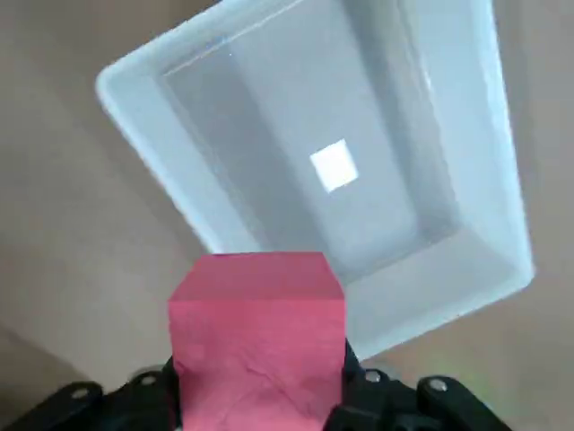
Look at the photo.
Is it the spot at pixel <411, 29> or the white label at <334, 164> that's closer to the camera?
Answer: the spot at pixel <411, 29>
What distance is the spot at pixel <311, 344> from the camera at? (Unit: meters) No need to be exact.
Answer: 0.11 m
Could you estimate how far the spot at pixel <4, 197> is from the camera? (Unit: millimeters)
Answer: 330 mm
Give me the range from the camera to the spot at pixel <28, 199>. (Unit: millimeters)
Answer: 334 mm
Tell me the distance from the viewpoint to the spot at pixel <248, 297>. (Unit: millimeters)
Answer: 111 mm
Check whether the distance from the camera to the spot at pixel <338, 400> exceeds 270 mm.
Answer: no
